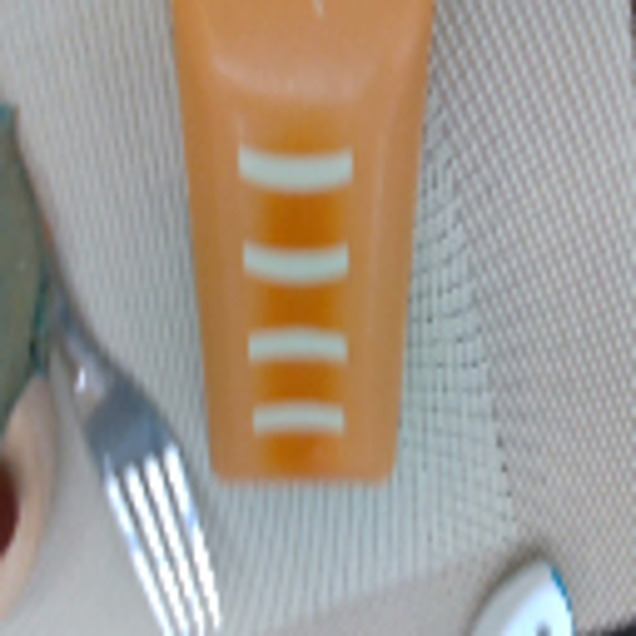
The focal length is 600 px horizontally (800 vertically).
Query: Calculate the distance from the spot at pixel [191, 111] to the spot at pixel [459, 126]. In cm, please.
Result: 6.5 centimetres
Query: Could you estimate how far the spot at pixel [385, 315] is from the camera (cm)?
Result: 13.7 centimetres
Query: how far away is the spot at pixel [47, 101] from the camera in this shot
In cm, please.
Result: 14.6 centimetres
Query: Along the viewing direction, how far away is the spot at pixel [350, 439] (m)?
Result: 0.148 metres
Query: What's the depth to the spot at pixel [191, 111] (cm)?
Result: 12.4 centimetres
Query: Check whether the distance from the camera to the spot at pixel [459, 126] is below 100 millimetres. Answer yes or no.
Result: no
